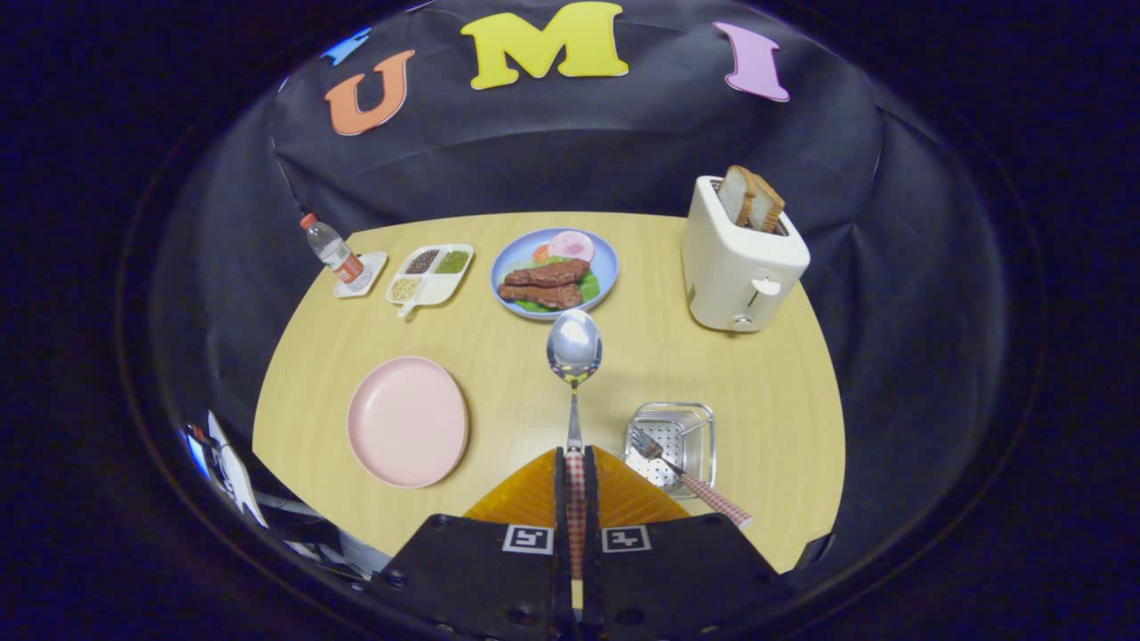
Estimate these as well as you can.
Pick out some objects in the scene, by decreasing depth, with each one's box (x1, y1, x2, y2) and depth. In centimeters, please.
1. blue plate: [490, 228, 619, 320]; 45.4 cm
2. white divided condiment dish: [386, 244, 474, 317]; 45.3 cm
3. brown meat steak: [505, 258, 590, 288]; 41.1 cm
4. brown meat steak: [498, 283, 583, 309]; 38.9 cm
5. pink plate: [347, 356, 467, 488]; 32.1 cm
6. clear square tray: [623, 402, 716, 499]; 29.4 cm
7. white toaster: [681, 176, 810, 332]; 28.7 cm
8. bread slice: [718, 166, 785, 233]; 28.3 cm

